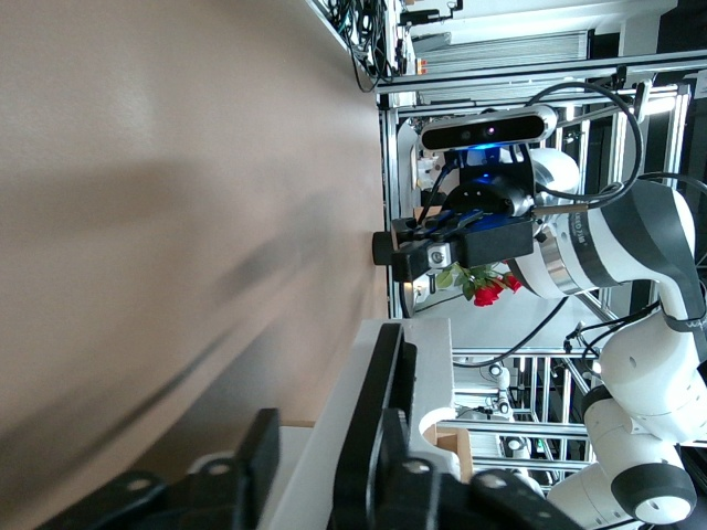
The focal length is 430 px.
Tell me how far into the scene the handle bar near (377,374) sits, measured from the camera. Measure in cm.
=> 24.0cm
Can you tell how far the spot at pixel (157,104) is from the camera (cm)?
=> 28.1cm
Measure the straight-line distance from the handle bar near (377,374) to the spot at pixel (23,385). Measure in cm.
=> 16.7cm
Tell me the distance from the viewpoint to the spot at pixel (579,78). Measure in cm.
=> 120.3cm
